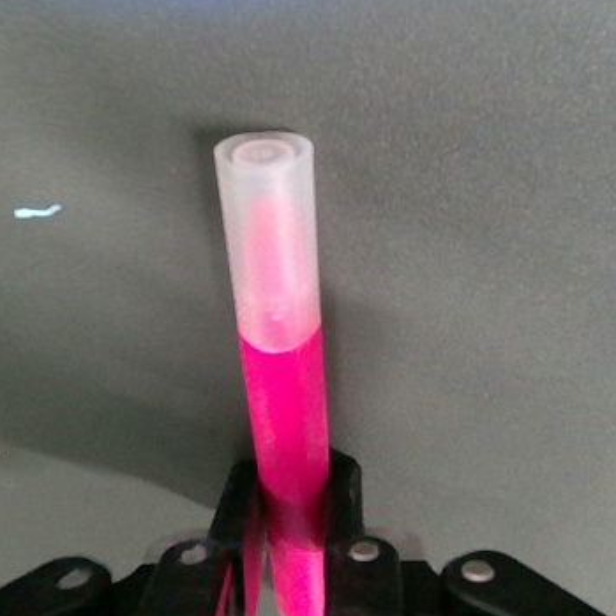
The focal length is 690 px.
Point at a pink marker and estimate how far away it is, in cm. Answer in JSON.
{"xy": [267, 187], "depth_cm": 10.6}
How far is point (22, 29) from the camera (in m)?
0.103
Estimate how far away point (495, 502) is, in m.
0.163
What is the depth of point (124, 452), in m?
0.153
